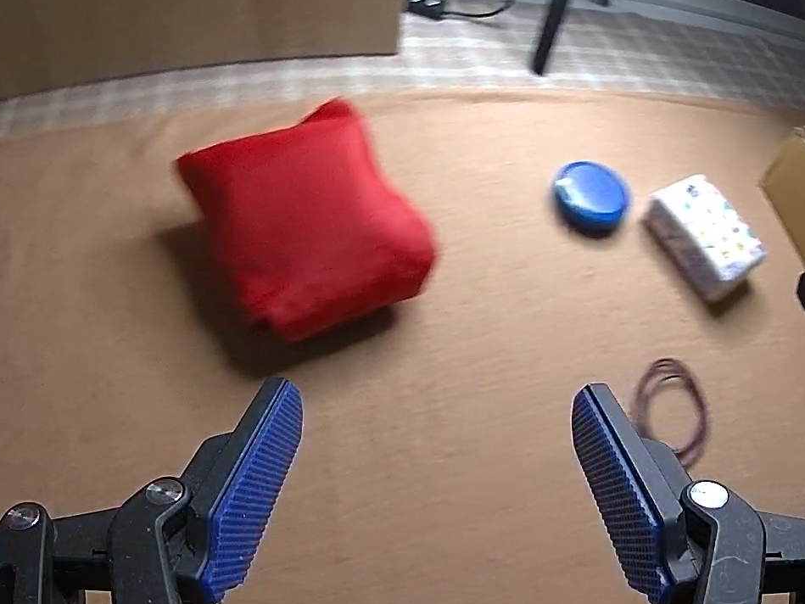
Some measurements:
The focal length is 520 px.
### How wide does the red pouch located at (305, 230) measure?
It's about 3.5 inches across.

